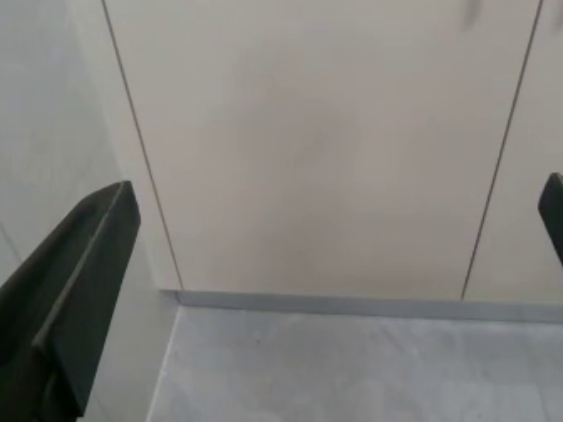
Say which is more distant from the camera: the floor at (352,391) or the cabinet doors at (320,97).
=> The floor
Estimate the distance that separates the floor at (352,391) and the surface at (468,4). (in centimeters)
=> 51.6 cm
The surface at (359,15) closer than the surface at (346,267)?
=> Yes
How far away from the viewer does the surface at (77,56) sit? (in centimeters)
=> 49.4 cm
